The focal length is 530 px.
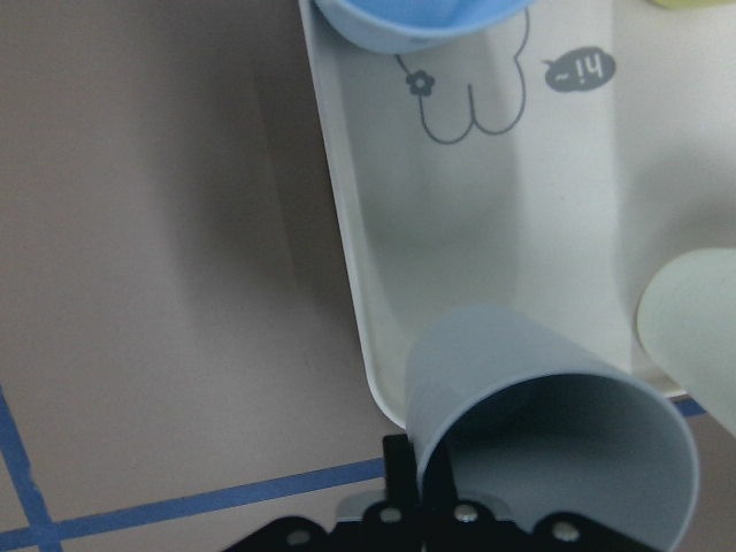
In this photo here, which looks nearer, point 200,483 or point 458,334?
point 458,334

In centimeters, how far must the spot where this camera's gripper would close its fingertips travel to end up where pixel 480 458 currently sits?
5.1

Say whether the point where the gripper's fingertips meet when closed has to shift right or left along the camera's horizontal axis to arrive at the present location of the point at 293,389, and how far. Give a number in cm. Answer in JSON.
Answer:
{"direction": "left", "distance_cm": 4.6}

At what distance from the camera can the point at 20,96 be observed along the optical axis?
19.5 cm

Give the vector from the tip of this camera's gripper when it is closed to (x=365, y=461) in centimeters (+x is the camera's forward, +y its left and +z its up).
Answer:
(8.2, 1.5, -2.6)

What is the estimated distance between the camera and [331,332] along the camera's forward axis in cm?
22.6

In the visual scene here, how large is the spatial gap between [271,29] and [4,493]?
8.92 inches

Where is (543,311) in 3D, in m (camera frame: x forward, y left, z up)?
(0.230, -0.074, -0.014)

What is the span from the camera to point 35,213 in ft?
0.67

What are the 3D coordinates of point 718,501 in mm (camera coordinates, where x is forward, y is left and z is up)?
(266, -174, -112)

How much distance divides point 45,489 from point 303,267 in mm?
151

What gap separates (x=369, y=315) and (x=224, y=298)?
6.0cm

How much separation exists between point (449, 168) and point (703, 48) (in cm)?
11.0

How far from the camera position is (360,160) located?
0.686ft

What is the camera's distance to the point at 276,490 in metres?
0.24

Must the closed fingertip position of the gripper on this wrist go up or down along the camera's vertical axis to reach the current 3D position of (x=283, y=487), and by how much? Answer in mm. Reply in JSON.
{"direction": "down", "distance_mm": 37}

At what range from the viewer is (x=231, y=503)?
9.48 inches

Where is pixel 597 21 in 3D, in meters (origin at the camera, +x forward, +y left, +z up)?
(0.203, -0.086, 0.098)

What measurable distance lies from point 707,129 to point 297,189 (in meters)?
0.17

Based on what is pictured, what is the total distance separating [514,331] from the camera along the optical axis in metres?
0.19

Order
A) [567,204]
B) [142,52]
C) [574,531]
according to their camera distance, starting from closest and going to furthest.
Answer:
[574,531] → [142,52] → [567,204]

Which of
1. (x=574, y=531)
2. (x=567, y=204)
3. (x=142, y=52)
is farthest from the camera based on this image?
(x=567, y=204)

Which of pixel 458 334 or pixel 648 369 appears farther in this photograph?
pixel 648 369

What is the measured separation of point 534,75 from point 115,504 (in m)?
0.25

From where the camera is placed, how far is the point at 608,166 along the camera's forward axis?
217 mm

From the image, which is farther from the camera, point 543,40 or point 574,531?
point 543,40

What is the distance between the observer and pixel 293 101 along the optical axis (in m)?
0.20
